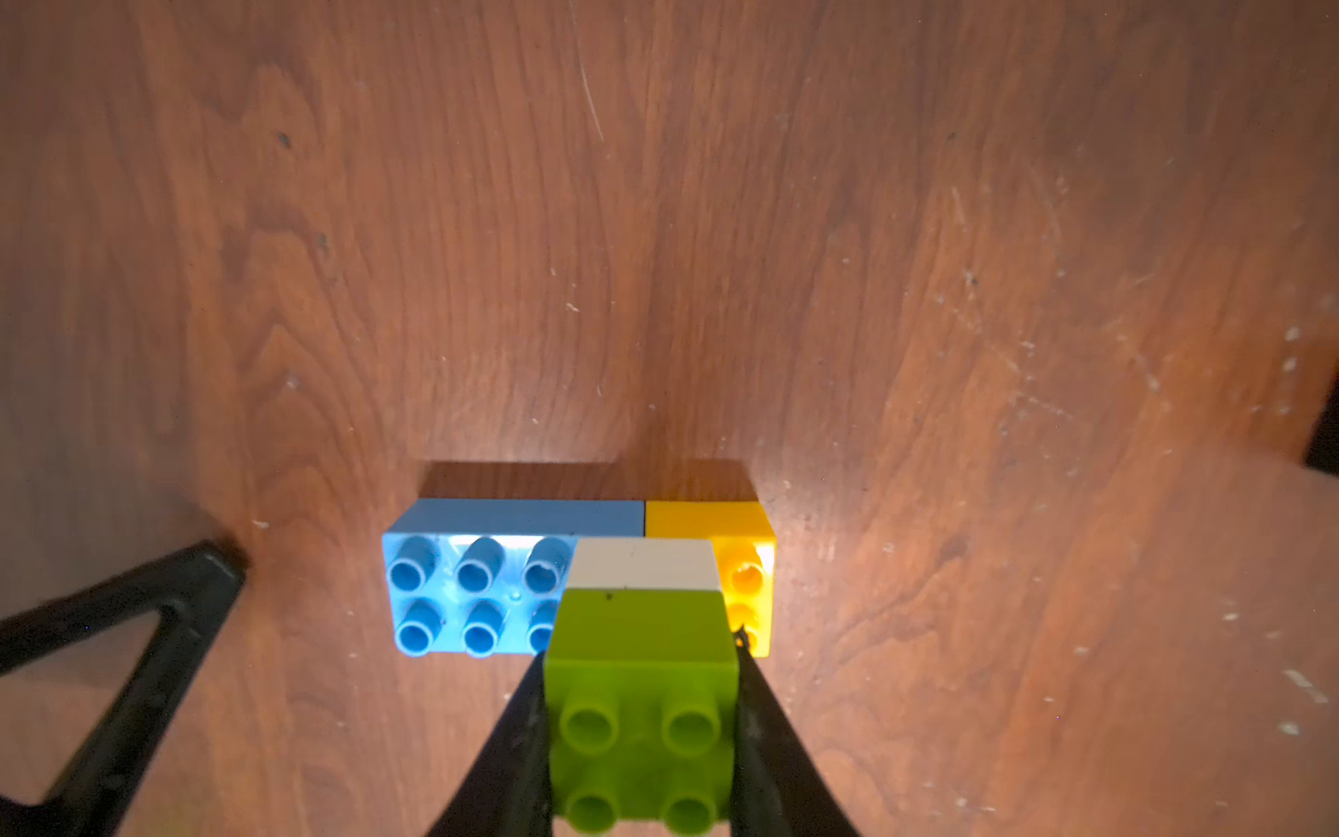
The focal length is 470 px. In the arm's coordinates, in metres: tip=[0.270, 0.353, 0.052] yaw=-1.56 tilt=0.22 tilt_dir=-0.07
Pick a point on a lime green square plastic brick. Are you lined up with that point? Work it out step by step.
Lime green square plastic brick: at (642, 699)
Spot straight below the gripper: (657, 682)
Error right in the image ≈ -0.003 m
Error up in the image ≈ 0.015 m, after correcting for the viewing angle (in raw pixels, the point is below the landing spot)
Image right, in the arm's axes = (cos(yaw), sin(yaw)) = (cos(-1.56), sin(-1.56)) = (0.011, -1.000)
Image up, in the arm's axes = (-sin(yaw), cos(yaw)) = (1.000, 0.011)
Move = error right × image right + error up × image up = -0.003 × (0.011, -1.000) + 0.015 × (1.000, 0.011) = (0.015, 0.003) m
Target = tip + move = (0.270, 0.353) + (0.015, 0.003) = (0.285, 0.356) m
Distance to move = √(0.015² + 0.003²) = 0.015 m
Lined up (within 0.02 m)? 0.015 < 0.02, so yes
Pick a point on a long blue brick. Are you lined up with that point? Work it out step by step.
Long blue brick: at (464, 579)
Spot straight below the gripper: (657, 682)
Error right in the image ≈ -0.046 m
Error up in the image ≈ 0.009 m
Image right, in the arm's axes = (cos(yaw), sin(yaw)) = (cos(-1.56), sin(-1.56)) = (0.011, -1.000)
Image up, in the arm's axes = (-sin(yaw), cos(yaw)) = (1.000, 0.011)
Move = error right × image right + error up × image up = -0.046 × (0.011, -1.000) + 0.009 × (1.000, 0.011) = (0.008, 0.046) m
Target = tip + move = (0.270, 0.353) + (0.008, 0.046) = (0.278, 0.399) m
Distance to move = √(0.008² + 0.046²) = 0.047 m
Lined up (within 0.02 m)? 0.047 ≥ 0.02, so no
